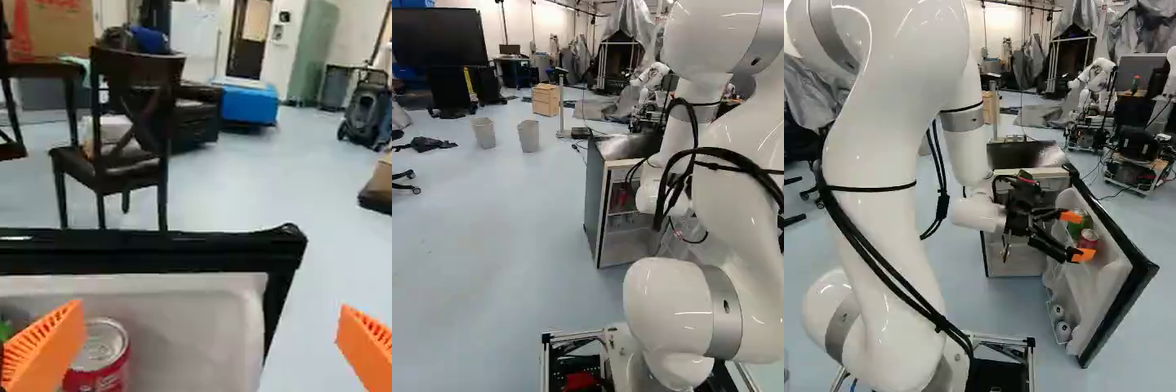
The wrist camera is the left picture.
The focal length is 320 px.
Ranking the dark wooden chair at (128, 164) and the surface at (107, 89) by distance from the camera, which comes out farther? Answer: the dark wooden chair at (128, 164)
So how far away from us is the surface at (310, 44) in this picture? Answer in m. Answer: 6.096 m
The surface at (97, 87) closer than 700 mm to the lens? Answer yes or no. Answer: no
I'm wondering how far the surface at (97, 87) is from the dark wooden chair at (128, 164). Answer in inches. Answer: 14.5 in
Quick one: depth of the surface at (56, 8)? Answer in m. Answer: 2.240 m
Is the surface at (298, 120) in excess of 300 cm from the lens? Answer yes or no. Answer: yes
